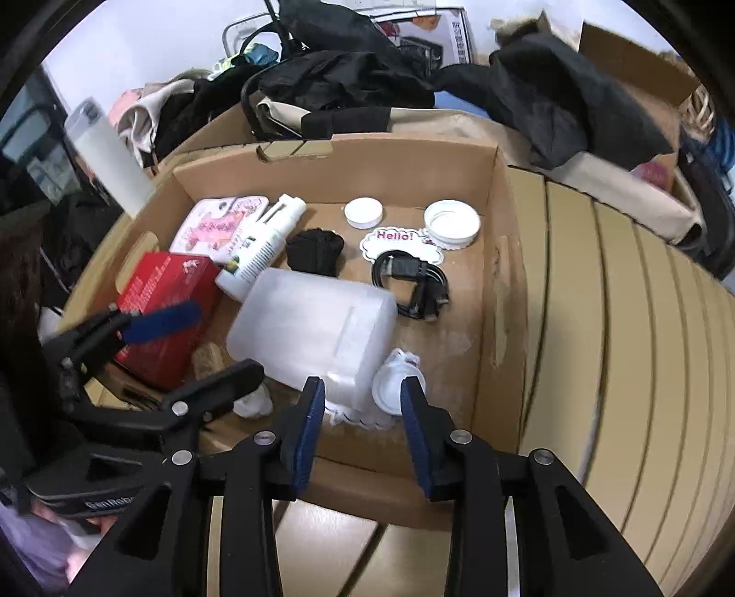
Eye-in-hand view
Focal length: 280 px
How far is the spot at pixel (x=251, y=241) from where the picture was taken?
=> roughly 19.9 centimeters
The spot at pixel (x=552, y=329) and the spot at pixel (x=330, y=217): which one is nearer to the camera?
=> the spot at pixel (x=552, y=329)
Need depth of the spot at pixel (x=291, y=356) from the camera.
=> roughly 13.9 centimeters
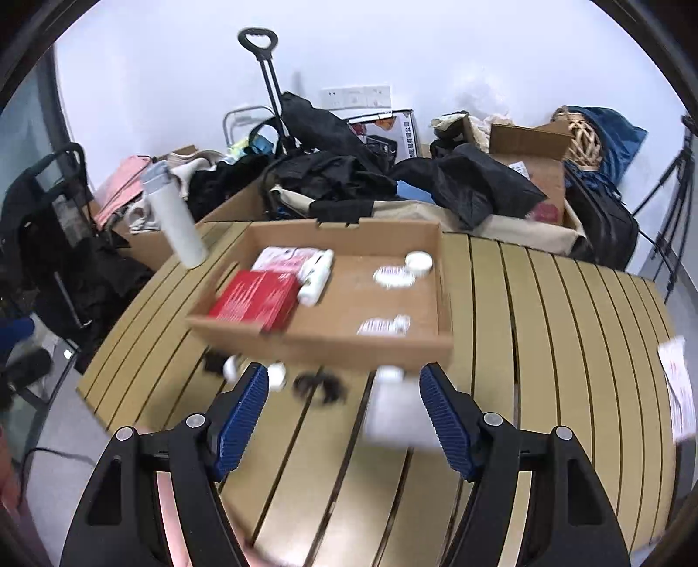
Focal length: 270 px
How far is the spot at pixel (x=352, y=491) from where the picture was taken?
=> roughly 20.5 centimeters
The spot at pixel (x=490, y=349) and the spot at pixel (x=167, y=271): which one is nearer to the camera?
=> the spot at pixel (x=490, y=349)
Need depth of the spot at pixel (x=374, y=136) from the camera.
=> roughly 76.4 centimeters
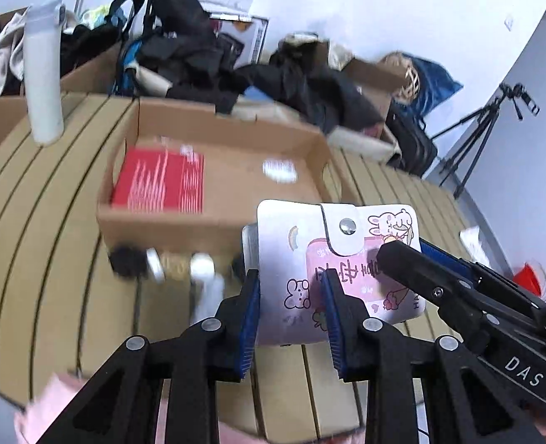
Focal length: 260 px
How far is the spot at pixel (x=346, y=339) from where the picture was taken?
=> roughly 7.3 centimeters
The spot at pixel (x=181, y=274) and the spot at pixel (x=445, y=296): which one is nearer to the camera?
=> the spot at pixel (x=445, y=296)
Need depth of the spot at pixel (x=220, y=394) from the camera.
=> roughly 19.8 centimeters
